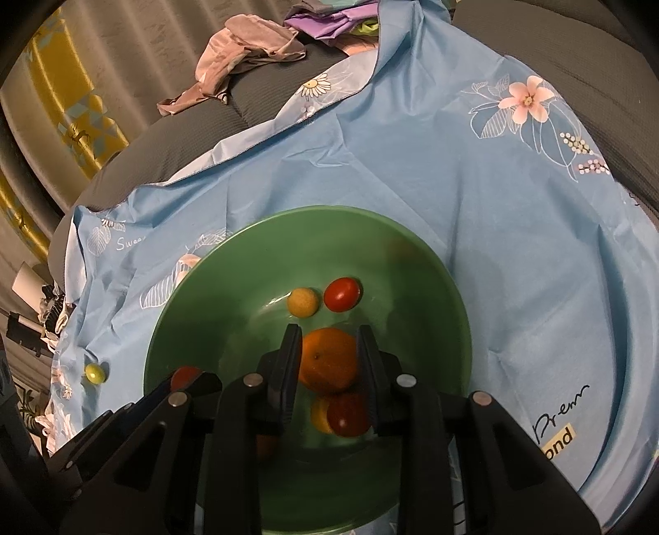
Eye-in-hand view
Input: What's the straight distance from the green bowl at (231,296) over to point (125,378)?
Options: 0.105 m | 0.160 m | 0.242 m
Output: 0.242 m
Input: distance from camera to the green bowl at (231,296)?
Options: 0.103 m | 0.210 m
Output: 0.210 m
Input: From the camera, how far is point (125,378)?
Options: 0.120 m | 0.243 m
Output: 0.243 m
